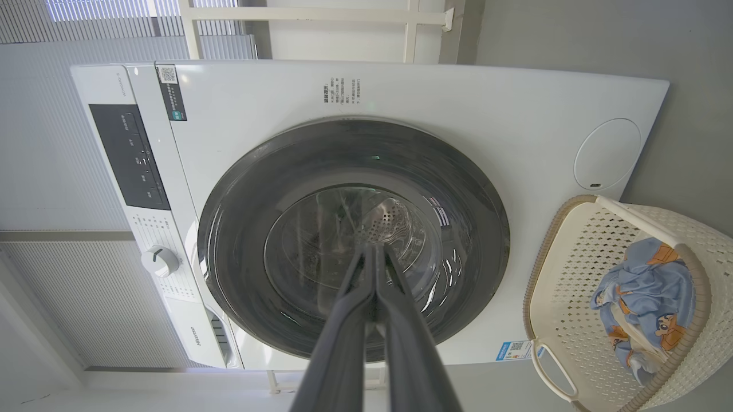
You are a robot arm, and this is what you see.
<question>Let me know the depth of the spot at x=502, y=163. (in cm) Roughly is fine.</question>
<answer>39 cm</answer>
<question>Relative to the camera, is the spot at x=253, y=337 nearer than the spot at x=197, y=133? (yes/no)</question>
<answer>no</answer>
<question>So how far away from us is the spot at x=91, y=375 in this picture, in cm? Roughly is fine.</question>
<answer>225 cm</answer>
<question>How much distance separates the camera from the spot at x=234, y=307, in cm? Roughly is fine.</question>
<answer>46 cm</answer>
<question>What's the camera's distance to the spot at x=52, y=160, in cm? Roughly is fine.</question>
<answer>148 cm</answer>
